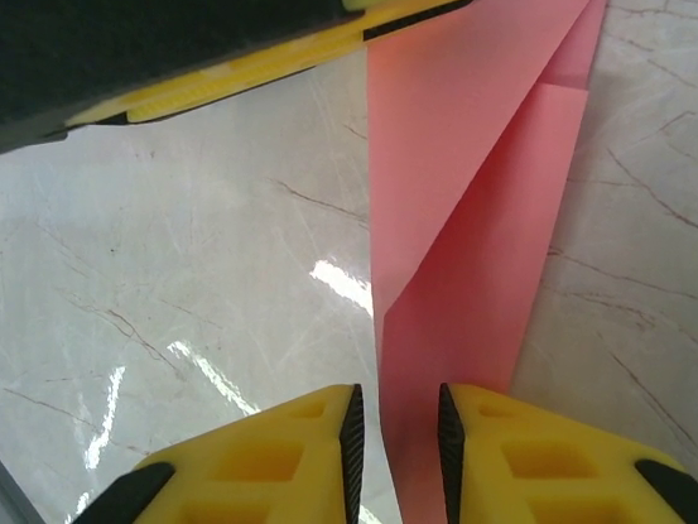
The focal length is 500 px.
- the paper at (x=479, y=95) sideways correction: 1.4 centimetres to the right
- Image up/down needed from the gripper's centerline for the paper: up
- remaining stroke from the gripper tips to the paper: 2.2 centimetres
